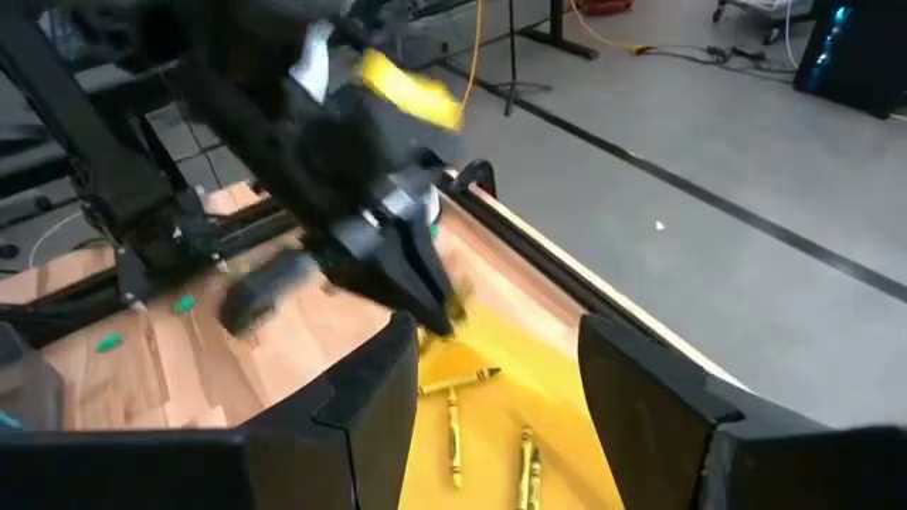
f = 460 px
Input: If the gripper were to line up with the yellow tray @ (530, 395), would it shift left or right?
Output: Right, I think.
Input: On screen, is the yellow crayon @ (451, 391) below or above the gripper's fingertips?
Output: In the 2D image, the yellow crayon @ (451, 391) is below the gripper's fingertips.
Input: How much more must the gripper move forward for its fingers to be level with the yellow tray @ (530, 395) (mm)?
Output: 260 mm in the pointing direction.
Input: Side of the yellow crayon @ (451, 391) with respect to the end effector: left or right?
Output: I'm going with left.
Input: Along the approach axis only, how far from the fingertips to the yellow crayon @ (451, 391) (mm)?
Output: Roughly 269 mm.
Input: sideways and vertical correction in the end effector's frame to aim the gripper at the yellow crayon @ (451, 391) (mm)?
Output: Move 22 mm to the left and 221 mm down.
